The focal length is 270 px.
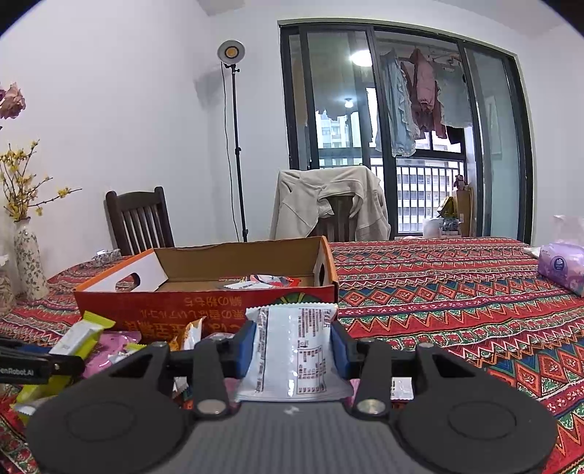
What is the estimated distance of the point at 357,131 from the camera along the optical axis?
1.943 meters

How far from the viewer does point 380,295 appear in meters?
0.372

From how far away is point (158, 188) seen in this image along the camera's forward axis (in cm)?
116.5

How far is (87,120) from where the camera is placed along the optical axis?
666mm

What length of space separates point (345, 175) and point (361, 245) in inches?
24.37

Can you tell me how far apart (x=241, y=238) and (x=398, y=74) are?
7.232 feet

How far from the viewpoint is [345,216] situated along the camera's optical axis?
3.955 feet

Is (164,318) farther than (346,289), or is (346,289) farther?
(346,289)

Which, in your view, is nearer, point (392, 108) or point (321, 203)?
point (321, 203)

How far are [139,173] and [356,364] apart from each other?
126.7 centimetres

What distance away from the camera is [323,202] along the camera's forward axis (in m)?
1.202

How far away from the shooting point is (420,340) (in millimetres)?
252

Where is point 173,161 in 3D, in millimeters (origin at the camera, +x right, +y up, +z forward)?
(-668, 570, 1339)

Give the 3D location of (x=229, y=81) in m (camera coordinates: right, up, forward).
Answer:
(-0.445, 1.279, 1.557)

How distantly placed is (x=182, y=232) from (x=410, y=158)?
3.211 meters

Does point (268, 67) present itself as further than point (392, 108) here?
No

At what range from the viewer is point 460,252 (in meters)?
0.541
